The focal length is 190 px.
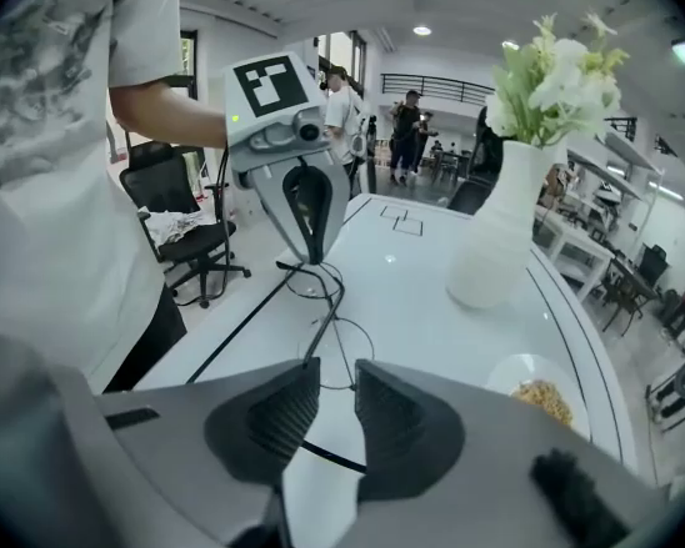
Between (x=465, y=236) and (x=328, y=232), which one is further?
(x=465, y=236)

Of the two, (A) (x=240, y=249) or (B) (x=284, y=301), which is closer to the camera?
(B) (x=284, y=301)

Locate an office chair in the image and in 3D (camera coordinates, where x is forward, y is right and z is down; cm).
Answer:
[185,241], at (97.3, -99.6, -19.8)

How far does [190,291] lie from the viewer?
46.44 inches

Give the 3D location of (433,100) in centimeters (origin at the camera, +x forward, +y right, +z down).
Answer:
(319.9, 218.7, -414.8)

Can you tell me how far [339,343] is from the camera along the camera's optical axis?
19.1 centimetres

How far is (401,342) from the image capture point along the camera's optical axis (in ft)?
0.634

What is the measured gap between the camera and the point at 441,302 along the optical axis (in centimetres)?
24.1

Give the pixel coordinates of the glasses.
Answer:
(311, 332)

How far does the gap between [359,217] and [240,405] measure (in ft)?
1.490

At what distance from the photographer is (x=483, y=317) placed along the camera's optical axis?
0.219 metres

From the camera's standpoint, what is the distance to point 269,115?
0.384 feet

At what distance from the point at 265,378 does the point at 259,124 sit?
0.177 m

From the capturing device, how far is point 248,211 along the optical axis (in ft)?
6.414

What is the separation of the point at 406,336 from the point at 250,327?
17.7cm

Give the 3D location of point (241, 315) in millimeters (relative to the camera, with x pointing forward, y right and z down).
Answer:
(210, -122, 51)

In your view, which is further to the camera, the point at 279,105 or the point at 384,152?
the point at 384,152

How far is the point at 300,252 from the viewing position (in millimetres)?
165
